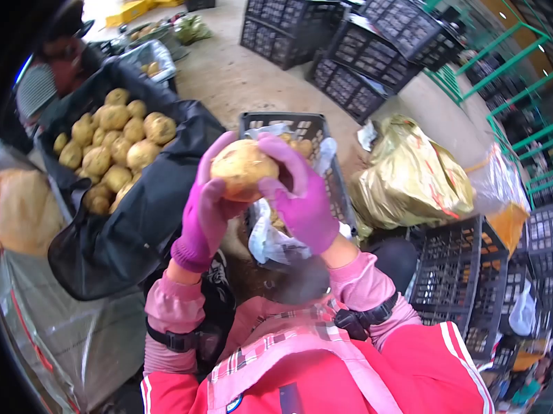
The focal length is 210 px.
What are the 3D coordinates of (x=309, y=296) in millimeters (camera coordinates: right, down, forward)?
(123, 349, 773)

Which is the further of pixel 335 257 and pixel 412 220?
pixel 412 220

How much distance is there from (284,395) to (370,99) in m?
1.281

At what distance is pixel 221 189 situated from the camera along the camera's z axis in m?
0.231

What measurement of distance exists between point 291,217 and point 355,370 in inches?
7.54

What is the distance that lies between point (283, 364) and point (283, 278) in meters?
0.607

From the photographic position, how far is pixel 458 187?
20.00 inches

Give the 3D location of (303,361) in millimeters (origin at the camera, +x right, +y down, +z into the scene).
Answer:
(24, 169, 186)

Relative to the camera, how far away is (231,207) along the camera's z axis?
0.293 m

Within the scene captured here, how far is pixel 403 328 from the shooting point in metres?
0.231

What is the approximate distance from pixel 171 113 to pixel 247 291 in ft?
2.295

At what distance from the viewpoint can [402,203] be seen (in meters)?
0.583

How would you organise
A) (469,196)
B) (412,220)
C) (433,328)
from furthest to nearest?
(412,220)
(469,196)
(433,328)

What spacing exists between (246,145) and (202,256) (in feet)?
0.460

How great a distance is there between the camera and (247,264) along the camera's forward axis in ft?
2.677

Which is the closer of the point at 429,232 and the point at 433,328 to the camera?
the point at 433,328

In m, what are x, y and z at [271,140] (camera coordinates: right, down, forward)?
(-0.007, -0.077, 0.239)

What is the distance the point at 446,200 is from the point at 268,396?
0.606m

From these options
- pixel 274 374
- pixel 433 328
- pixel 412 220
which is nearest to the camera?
pixel 274 374

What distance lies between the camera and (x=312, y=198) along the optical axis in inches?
9.94

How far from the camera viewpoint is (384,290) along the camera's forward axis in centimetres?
27.2

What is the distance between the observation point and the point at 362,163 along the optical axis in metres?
1.086

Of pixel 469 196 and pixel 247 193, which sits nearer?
pixel 247 193
